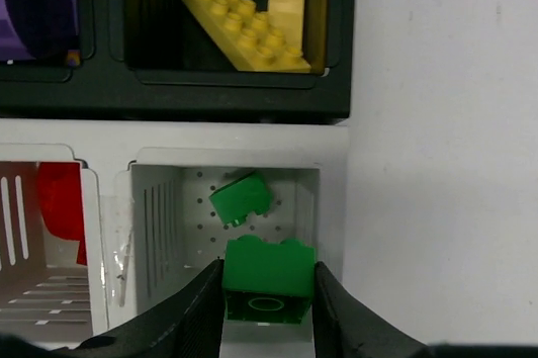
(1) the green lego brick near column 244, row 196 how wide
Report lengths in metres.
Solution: 0.02m
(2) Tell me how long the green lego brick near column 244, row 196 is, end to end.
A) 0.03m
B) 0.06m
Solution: A)
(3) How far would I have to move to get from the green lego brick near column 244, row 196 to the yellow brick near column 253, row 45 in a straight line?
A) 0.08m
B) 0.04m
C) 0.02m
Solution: A)
